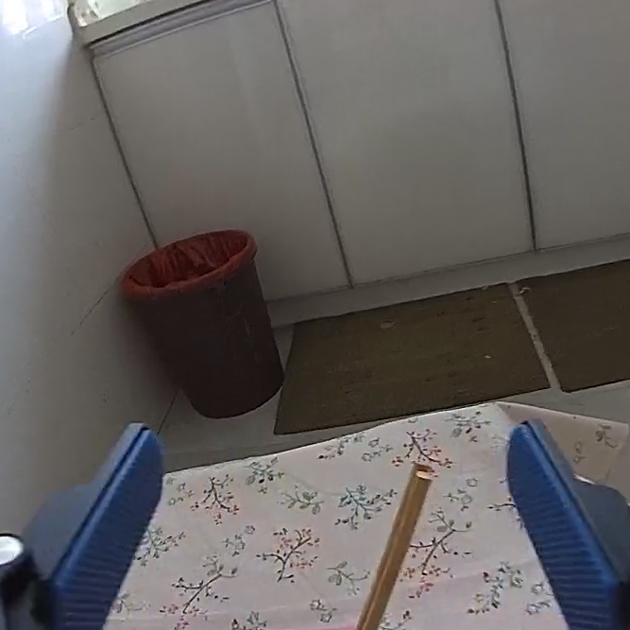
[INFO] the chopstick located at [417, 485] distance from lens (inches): 10
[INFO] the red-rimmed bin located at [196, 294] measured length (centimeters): 36
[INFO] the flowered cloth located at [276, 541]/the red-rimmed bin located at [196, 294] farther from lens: red-rimmed bin
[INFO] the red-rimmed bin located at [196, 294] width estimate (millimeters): 218
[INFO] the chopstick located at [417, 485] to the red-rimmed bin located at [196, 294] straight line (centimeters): 76
